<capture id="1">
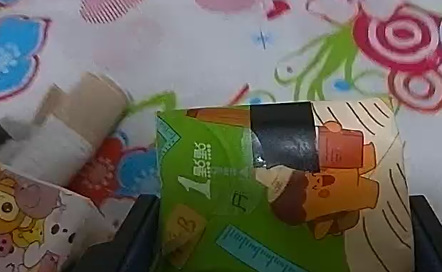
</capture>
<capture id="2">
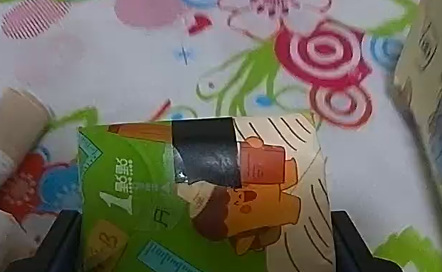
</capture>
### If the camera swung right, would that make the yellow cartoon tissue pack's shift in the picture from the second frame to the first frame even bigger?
no

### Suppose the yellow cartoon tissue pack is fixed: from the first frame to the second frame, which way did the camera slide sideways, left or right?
right

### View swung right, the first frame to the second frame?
yes

